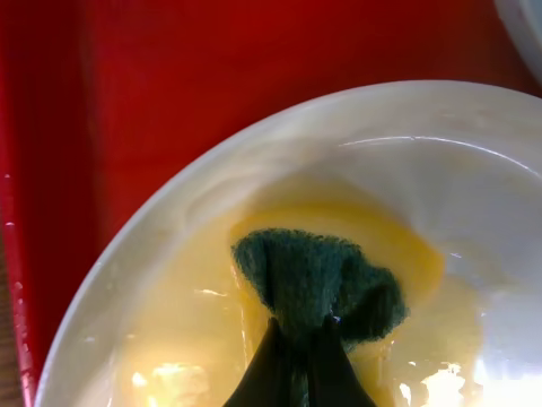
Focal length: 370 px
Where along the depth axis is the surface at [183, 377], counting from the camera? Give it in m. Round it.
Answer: 0.11
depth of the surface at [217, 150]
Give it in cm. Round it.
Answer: 10
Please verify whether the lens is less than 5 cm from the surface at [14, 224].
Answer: Nope.
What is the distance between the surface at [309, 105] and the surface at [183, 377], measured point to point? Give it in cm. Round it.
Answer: 8
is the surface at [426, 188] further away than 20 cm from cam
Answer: Nope.
